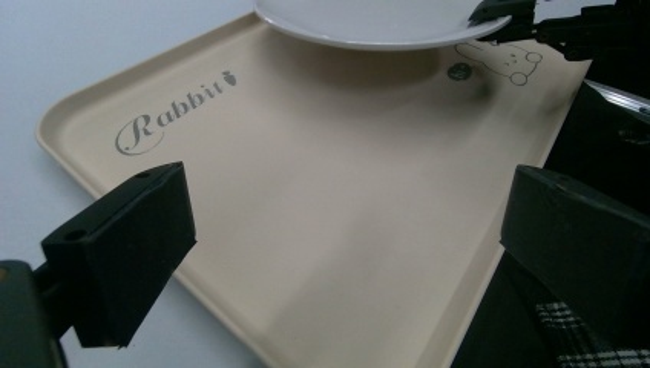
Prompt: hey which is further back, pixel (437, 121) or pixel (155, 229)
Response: pixel (437, 121)

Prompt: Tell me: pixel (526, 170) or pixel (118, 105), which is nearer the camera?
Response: pixel (526, 170)

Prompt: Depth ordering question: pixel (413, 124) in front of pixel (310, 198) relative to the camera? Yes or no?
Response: no

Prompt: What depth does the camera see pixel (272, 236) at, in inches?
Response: roughly 6.9 in

